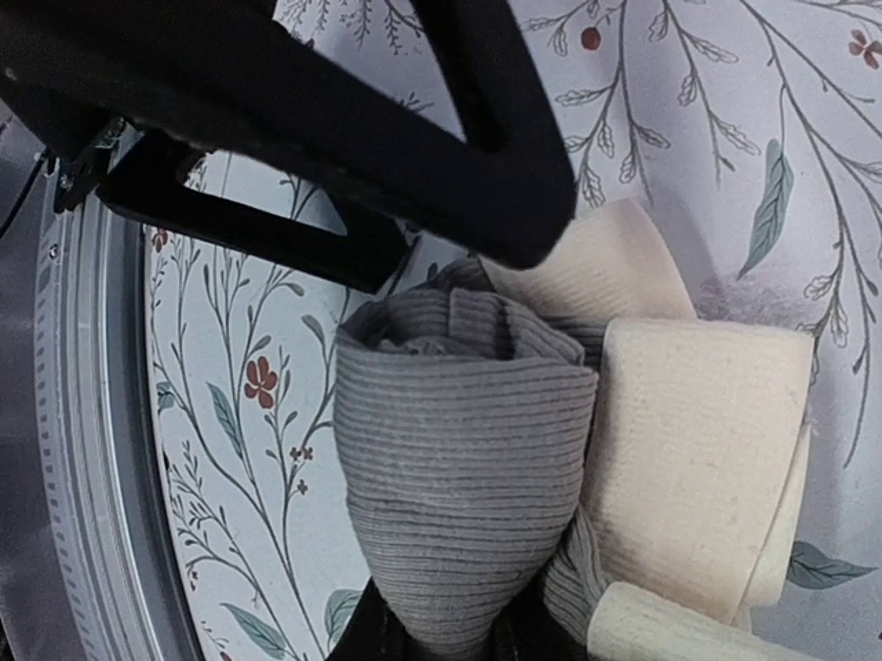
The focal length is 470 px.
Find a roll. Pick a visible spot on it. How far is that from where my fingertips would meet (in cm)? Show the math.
Where the fingertips would meet: at (449, 566), depth ≈ 9.3 cm
Roll: at (462, 468), depth ≈ 6.3 cm
Ahead = object depth - fingertip depth = 6.3 - 9.3 = -3.0 cm
Right of the fingertips ≈ 0.1 cm
Down from the fingertips ≈ -3.3 cm
Straight-line distance = √(ahead² + right² + down²) = √((-3.0)² + 0.1² + (-3.3)²) = 4.5 cm
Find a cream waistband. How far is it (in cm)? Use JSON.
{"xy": [696, 455], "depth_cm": 6.3}
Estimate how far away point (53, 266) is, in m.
0.232
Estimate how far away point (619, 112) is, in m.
0.102
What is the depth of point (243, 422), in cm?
14.4
